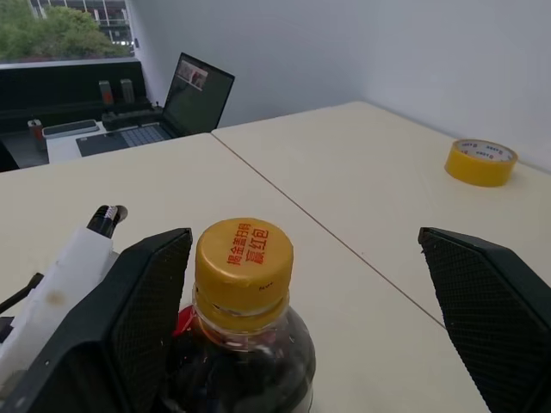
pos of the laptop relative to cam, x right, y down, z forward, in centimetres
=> [-19.4, -33.0, 94.6]
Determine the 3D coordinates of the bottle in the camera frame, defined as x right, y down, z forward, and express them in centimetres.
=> [-0.9, 4.7, 10.7]
